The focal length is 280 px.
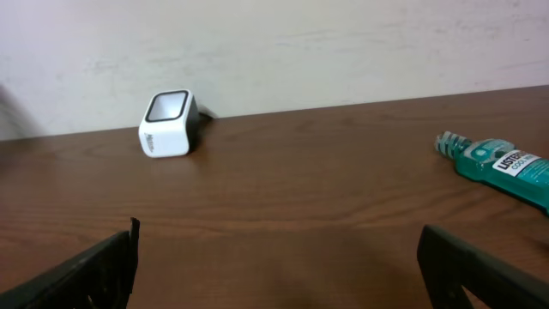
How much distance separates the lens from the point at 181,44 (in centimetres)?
55.2

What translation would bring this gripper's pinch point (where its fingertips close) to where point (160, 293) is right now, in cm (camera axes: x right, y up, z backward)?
(-11.1, -10.5, -18.1)

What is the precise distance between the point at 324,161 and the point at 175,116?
0.887 ft

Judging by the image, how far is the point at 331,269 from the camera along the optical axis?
275 mm

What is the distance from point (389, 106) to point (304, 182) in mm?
291

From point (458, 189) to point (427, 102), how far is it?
0.275 meters

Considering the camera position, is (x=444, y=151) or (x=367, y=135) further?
(x=367, y=135)

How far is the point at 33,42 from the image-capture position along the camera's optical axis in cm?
56.6

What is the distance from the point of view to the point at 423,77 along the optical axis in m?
0.558

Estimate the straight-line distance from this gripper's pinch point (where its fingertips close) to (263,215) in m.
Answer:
0.261

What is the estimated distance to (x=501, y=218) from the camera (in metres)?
0.298

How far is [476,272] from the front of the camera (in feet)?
0.226

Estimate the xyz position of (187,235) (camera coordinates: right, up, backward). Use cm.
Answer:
(-10.3, -10.0, -33.9)

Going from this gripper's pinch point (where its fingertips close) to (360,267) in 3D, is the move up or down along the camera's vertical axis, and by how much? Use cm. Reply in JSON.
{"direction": "down", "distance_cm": 7.7}

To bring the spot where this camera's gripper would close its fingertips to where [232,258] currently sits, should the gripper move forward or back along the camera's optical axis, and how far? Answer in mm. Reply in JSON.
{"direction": "forward", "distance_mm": 206}

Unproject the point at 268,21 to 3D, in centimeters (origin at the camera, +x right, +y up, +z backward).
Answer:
(-0.7, 24.8, -52.1)

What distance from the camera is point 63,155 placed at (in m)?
0.575

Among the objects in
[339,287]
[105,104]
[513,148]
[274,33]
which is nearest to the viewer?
[339,287]

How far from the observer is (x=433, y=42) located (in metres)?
0.522

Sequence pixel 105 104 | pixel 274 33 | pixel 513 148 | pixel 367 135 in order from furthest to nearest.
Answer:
pixel 105 104
pixel 274 33
pixel 367 135
pixel 513 148

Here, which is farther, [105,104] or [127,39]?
[105,104]

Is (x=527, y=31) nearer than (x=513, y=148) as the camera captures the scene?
No

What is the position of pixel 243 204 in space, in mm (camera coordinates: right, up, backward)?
(-39, -69, -373)

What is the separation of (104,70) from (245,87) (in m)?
0.304

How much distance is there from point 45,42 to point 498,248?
81.2 cm

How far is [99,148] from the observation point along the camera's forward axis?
1.902 ft

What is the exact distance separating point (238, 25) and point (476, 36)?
0.445m
